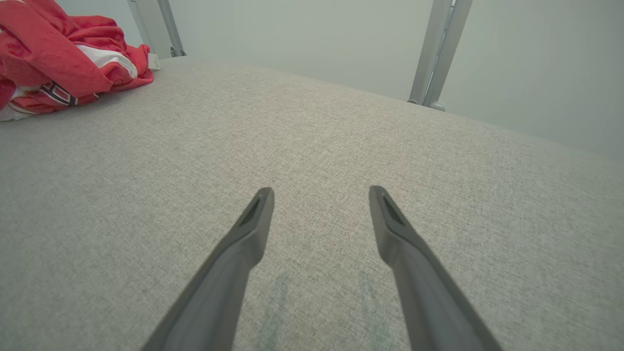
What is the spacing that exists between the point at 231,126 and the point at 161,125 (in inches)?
3.30

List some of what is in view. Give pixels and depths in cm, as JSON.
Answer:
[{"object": "garment", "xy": [63, 64], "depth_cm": 26.8}]

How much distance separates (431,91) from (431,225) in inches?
21.29

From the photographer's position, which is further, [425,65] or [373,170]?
[425,65]

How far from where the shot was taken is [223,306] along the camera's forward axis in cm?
6.2

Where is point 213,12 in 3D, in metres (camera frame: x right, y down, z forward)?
(-0.335, -0.552, 0.807)

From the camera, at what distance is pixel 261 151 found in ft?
0.749

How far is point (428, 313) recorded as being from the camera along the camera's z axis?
0.061 m

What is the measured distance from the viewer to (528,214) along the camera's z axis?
172mm

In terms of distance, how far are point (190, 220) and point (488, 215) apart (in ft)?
0.703

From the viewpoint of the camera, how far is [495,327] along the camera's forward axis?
12.0 centimetres

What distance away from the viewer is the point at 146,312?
0.435ft

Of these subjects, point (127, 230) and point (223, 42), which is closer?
point (127, 230)

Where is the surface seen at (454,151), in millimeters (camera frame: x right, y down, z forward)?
(136, -22, 229)

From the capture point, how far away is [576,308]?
0.124 m

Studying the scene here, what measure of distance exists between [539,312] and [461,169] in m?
0.115

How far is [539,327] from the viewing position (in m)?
0.119

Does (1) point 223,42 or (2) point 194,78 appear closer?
(2) point 194,78
